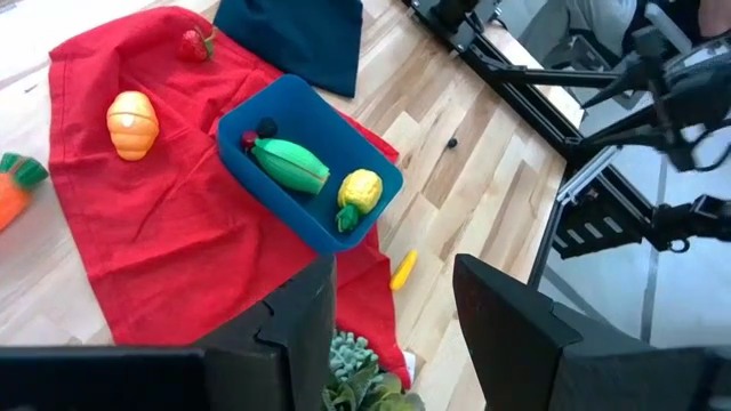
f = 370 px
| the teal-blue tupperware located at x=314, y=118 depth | 45.2 centimeters |
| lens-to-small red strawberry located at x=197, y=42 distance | 43.0 centimeters |
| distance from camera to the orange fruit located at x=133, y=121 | 36.0 centimeters |
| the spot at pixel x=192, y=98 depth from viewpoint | 42.8 centimeters |
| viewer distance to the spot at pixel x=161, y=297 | 35.2 centimeters |
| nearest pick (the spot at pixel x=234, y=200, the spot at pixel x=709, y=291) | the spot at pixel x=234, y=200 |
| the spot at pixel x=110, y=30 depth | 39.0 centimeters |
